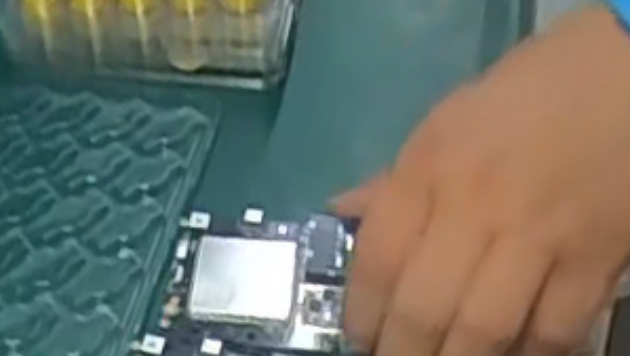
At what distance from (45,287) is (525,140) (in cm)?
20.0

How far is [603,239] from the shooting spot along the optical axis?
419mm

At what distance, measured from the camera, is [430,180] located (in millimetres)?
434

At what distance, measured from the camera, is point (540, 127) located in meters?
0.438

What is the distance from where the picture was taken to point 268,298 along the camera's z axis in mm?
486

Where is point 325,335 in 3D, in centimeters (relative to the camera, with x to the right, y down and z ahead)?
(0.4, 6.2, 48.0)

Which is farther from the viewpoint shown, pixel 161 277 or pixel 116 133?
pixel 116 133

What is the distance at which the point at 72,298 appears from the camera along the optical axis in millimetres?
489

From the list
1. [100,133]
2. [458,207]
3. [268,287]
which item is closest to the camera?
[458,207]

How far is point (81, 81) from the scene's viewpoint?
582 millimetres

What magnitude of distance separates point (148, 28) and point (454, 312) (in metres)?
0.237

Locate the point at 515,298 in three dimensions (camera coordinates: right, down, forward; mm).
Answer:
(65, 39, 411)

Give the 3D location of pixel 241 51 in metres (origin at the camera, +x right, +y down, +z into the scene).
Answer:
(-0.035, -0.061, 0.578)

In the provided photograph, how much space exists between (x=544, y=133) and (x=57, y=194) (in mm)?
213

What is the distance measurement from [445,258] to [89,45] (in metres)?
0.242

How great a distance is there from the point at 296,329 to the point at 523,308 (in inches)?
4.13

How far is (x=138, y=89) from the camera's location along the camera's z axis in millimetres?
579

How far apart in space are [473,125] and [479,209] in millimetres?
32

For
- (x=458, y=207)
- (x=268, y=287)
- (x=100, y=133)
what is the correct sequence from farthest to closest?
(x=100, y=133) → (x=268, y=287) → (x=458, y=207)

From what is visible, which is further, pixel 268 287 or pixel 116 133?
pixel 116 133

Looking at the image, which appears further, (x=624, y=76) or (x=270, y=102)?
(x=270, y=102)

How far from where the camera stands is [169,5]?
56.8 cm

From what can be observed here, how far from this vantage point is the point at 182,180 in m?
0.536
